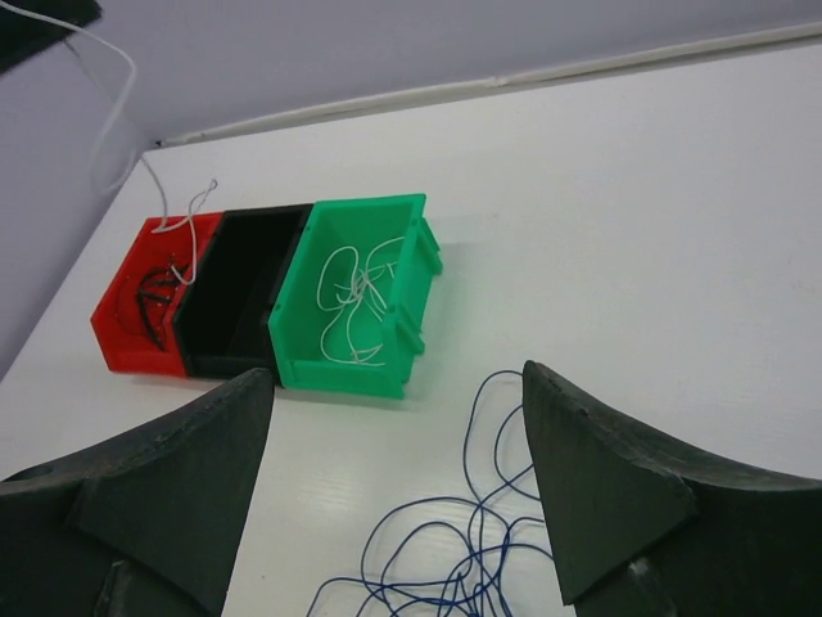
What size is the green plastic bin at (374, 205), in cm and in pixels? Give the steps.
Real size ≈ 18.3 cm
Opposite edges: (333, 391), (378, 199)
Size in the image = √((378 − 333)² + (391 − 199)²) = 197 px
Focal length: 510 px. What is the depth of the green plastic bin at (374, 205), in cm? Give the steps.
Distance = focal length × real size ÷ size in the image = 510 × 18.3 ÷ 197 = 47.4 cm
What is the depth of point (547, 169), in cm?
53.0
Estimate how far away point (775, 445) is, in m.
0.336
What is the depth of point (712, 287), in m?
0.406
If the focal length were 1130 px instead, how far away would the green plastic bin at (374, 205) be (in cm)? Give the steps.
Distance = focal length × real size ÷ size in the image = 1130 × 18.3 ÷ 197 = 105.0 cm
